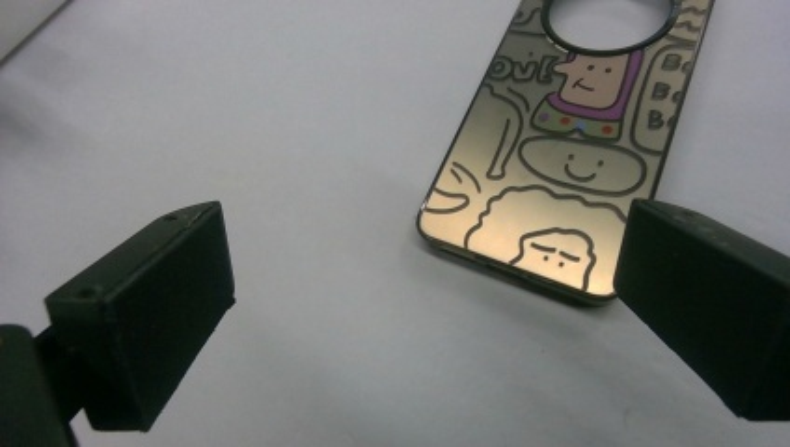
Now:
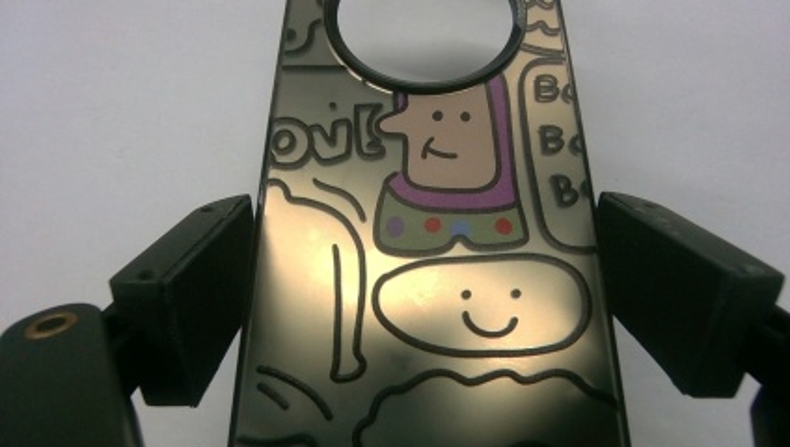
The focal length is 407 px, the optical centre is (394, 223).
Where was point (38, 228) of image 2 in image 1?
[223, 100]
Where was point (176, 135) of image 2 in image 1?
[332, 44]
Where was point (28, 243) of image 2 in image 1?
[215, 109]
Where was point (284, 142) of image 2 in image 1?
moved
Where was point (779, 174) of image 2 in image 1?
out of view
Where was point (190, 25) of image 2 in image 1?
out of view
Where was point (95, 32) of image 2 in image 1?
out of view
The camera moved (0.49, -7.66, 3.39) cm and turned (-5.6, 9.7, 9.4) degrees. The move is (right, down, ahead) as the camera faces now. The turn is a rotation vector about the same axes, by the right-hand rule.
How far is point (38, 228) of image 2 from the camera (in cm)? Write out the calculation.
In image 1: (223, 100)
Lens distortion: small
Without the rotation = (223, 100) rotated by (5.6, -9.7, -9.4) degrees = (103, 81)
Parallax in y = 81 - 228 = -147 px
Pixels from centre = 81 - 223 = -142 px
Depth = (focal length × move down - pixels from centre × move ahead) / parallax = (407 × (-7.66) - (-142) × 3.39) / (-147) = (-3117.62 - (-481.38)) / (-147) = -2636.24 / (-147) = 17.9 cm
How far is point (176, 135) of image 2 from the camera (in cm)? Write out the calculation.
In image 1: (332, 44)
Lens distortion: small
Without the rotation = (332, 44) rotated by (5.6, -9.7, -9.4) degrees = (219, 4)
Parallax in y = 4 - 135 = -131 px
Pixels from centre = 4 - 223 = -219 px
Depth = (focal length × move down - pixels from centre × move ahead) / parallax = (407 × (-7.66) - (-219) × 3.39) / (-131) = (-3117.62 - (-742.41)) / (-131) = -2375.21 / (-131) = 18.1 cm
